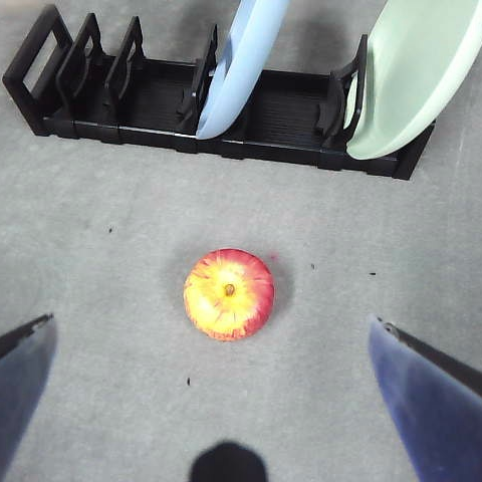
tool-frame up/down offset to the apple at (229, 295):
down 4 inches
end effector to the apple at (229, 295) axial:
7 inches
